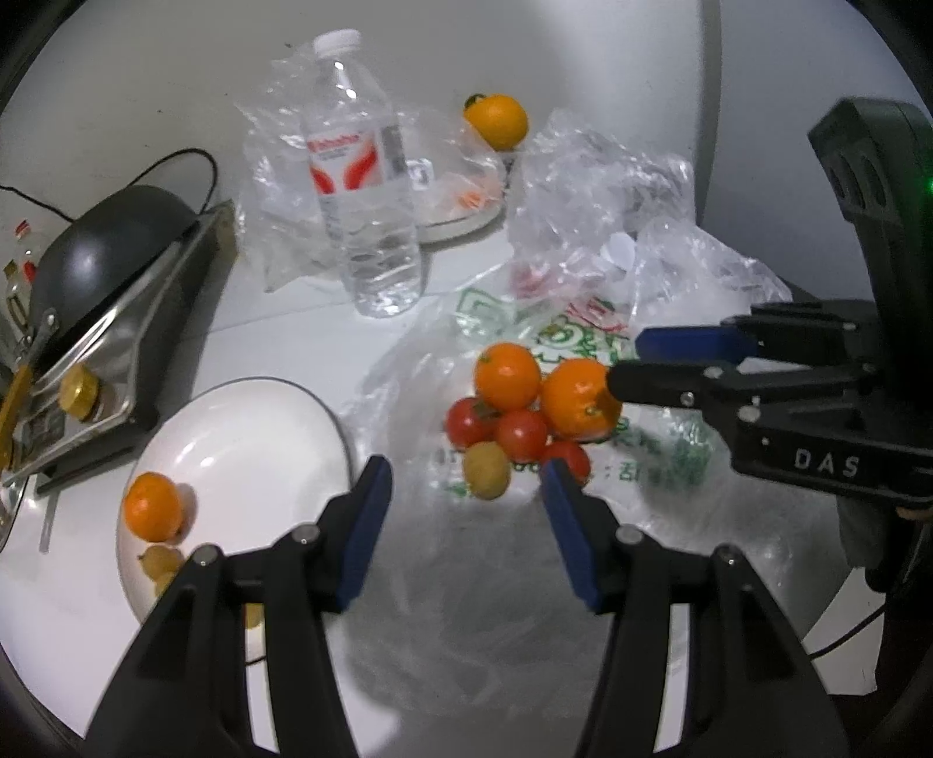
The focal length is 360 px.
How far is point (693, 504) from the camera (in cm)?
15.5
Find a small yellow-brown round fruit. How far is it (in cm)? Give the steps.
Pixel: (487, 469)
Edges: (465, 481), (508, 460)
Apparent span = sqrt((508 - 465)^2 + (481 - 460)^2) = 48 px
Actual span: about 2.3 cm
Distance from the camera = focal length * actual span / apparent span = 360 * 2.3 / 48 = 17.2 cm
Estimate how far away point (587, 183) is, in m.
0.218
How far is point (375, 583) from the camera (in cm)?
14.5
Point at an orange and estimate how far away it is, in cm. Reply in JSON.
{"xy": [581, 411], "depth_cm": 16.7}
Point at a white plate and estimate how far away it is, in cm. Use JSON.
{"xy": [257, 459], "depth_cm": 19.3}
